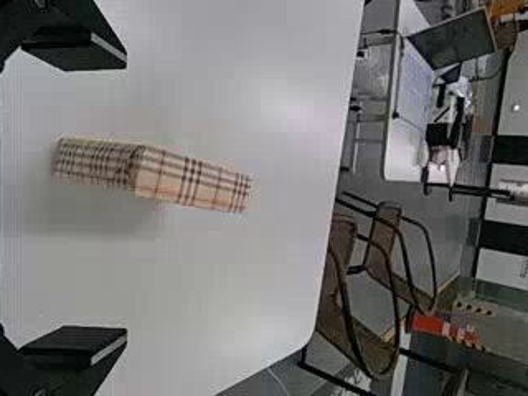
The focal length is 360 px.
Operator: What's your best estimate of how long the plaid box is?
Robot: around 14.6 cm
Operator: How wide is the plaid box, for grasping purposes?
Robot: around 3.0 cm
Operator: What distance separates the plaid box from the camera?
Robot: around 24.4 cm
